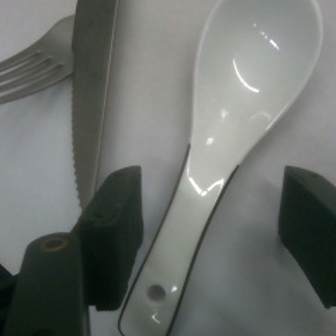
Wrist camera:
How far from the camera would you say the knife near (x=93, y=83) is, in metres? 0.116 m
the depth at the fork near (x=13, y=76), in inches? 5.1 in
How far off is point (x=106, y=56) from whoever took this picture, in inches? 4.6 in
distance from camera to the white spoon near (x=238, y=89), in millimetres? 108 mm
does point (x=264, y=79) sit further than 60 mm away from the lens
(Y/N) Y
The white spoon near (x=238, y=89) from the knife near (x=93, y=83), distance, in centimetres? 5.4 cm
